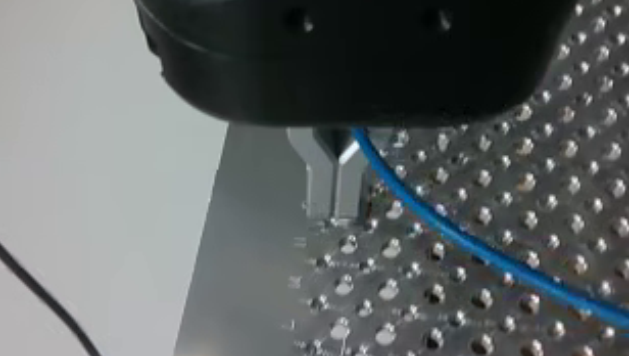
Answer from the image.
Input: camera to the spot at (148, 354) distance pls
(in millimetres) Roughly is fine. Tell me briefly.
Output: Close to 284 millimetres.
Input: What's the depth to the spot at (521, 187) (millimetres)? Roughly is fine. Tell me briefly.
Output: Somewhere near 301 millimetres.
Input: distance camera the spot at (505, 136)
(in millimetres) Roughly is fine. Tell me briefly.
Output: 316 millimetres, roughly.
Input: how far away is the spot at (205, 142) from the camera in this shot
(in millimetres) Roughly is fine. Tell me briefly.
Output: 333 millimetres, roughly.
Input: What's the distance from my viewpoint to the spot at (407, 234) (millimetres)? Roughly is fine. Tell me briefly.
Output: It's roughly 295 millimetres from the lens.
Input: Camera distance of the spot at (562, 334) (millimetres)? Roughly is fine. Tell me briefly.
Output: 267 millimetres, roughly.
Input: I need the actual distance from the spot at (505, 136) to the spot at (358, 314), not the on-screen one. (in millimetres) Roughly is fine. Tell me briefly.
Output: roughly 118 millimetres
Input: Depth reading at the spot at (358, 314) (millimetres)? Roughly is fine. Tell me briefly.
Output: That's 279 millimetres.
